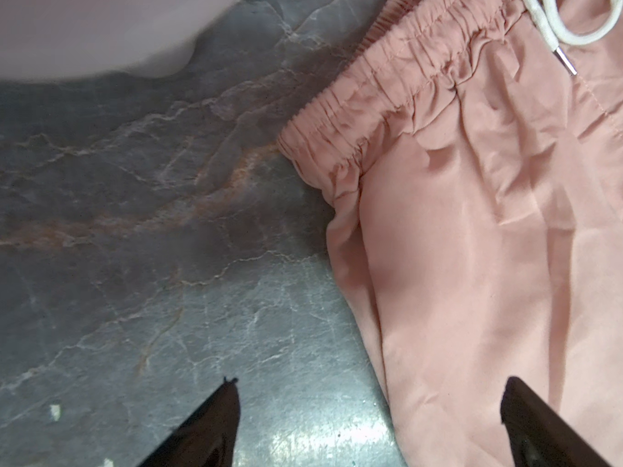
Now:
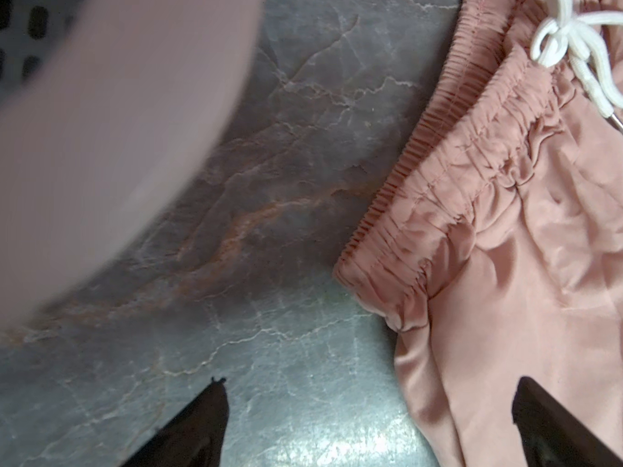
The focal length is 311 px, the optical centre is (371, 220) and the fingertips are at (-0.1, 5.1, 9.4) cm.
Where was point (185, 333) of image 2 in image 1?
[200, 249]
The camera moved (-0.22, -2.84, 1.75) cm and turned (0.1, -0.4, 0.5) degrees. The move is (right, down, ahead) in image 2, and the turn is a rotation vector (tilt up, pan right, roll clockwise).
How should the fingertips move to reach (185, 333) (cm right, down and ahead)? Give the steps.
Same point in image 1: (200, 249)
Lens distortion: small
Corrected for the turn = (200, 249) rotated by (-0.1, 0.4, -0.5) degrees = (203, 251)
Disparity in y = 251 - 333 = -82 px
Pixels from centre = 251 - 220 = 31 px
Depth = (focal length * move down - pixels from centre * move ahead) / disparity = (311 * (-2.84) - 31 * 1.75) / (-82) = (-883.24 - 54.25) / (-82) = -937.49 / (-82) = 11.4 cm
Right of the camera ≈ -6.8 cm
Down from the camera ≈ 3.9 cm
From the fingertips = (right, down, depth) - fingertips = (-6.8, 3.9, 11.4) - (-0.1, 5.1, 9.4) = (-6.7, -1.2, 2.0) cm
Is that point where the fingertips would close? no
